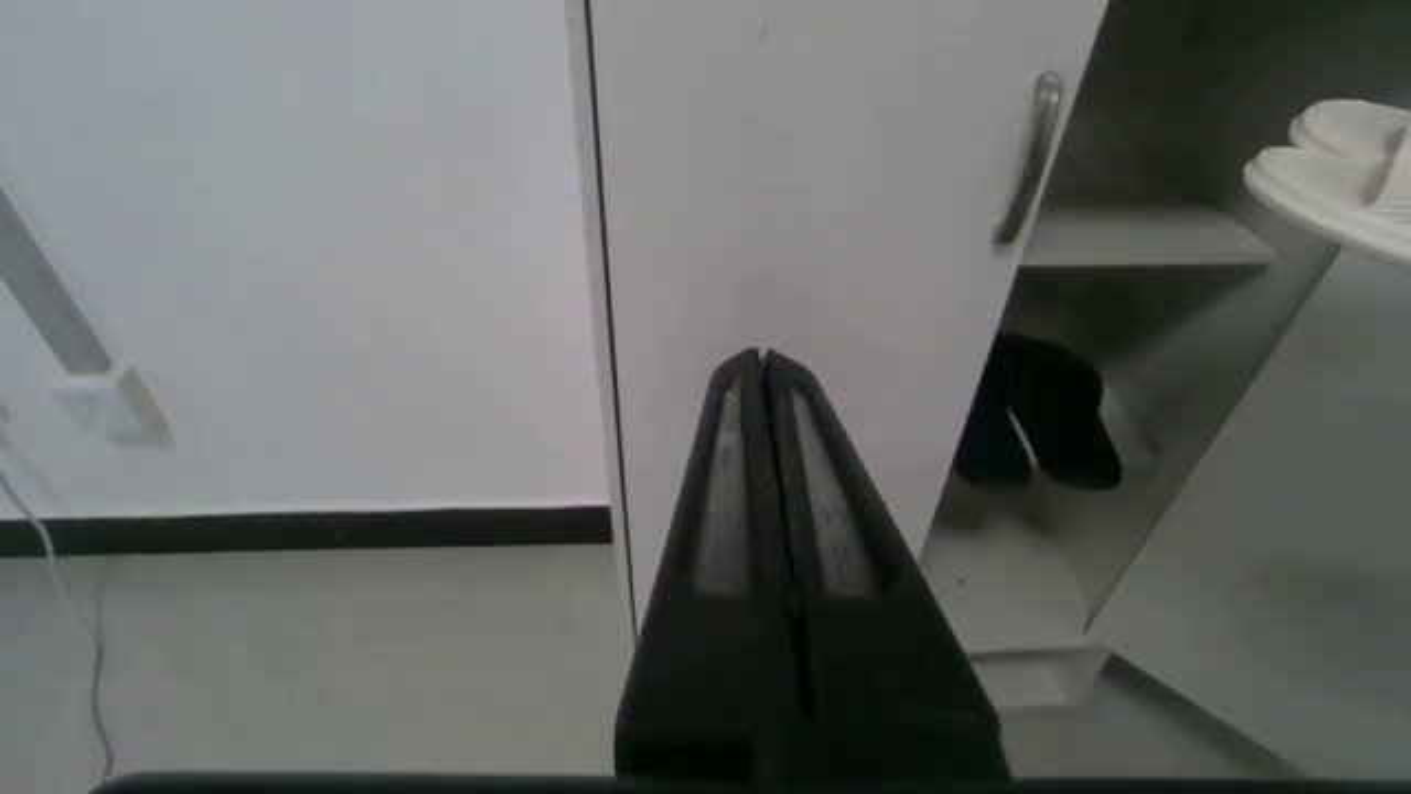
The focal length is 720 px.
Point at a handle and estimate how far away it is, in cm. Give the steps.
Position in the image: (1050, 80)
Endpoints: (1006, 246), (1055, 72)
Apparent size = √((1055 − 1006)² + (246 − 72)²) = 181 px
True size ≈ 9.4 cm
Distance from the camera = focal length × true size / apparent size = 720 × 9.4 / 181 = 37.4 cm
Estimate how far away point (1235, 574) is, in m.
0.623
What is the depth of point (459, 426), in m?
0.870
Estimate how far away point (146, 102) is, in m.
0.622
